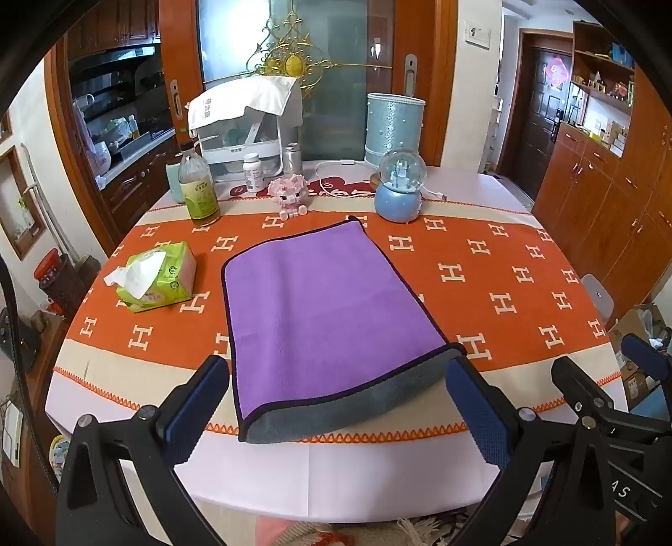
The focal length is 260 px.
larger camera distance the point at x=322, y=174 or the point at x=447, y=266 - the point at x=322, y=174
depth to the point at x=247, y=429 - 0.227 m
the point at x=447, y=266–the point at x=354, y=297 distance - 0.191 m
straight-line distance the point at x=266, y=114 to the point at x=535, y=224 - 0.794 m
